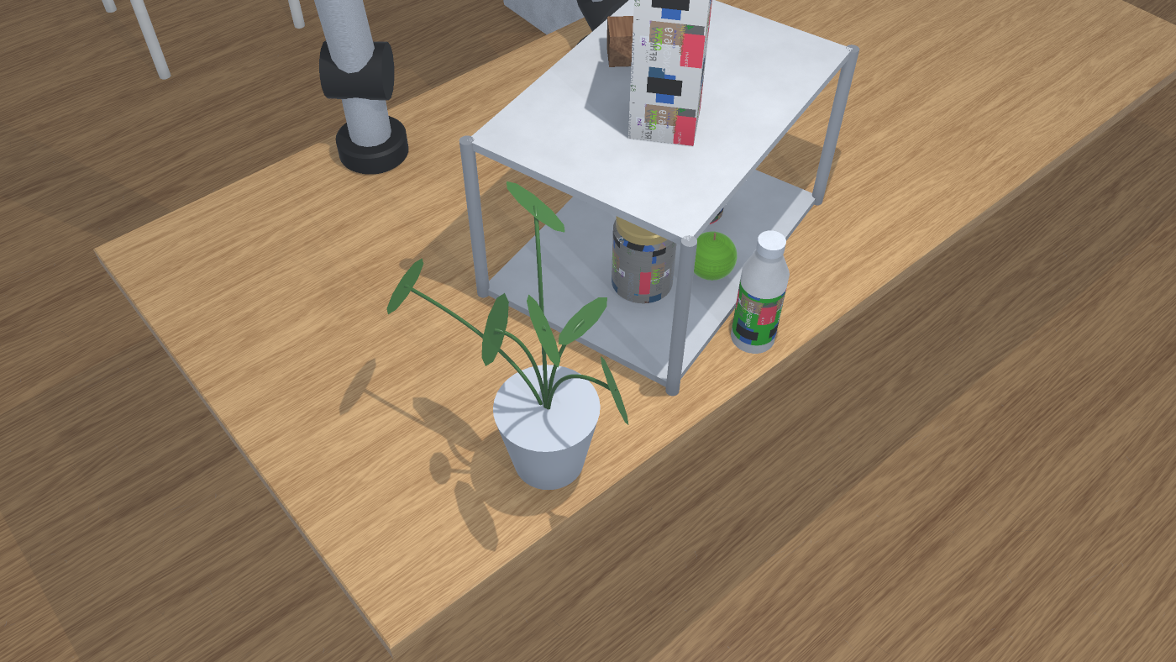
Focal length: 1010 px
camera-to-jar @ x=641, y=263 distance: 45.5 inches
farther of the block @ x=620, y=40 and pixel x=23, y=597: Pixel x=23, y=597
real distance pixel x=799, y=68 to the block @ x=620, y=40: 8.1 inches
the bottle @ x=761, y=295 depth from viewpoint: 43.5 inches
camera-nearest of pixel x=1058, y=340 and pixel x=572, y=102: Pixel x=572, y=102
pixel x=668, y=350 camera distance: 46.0 inches
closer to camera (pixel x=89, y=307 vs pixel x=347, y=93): Pixel x=347, y=93
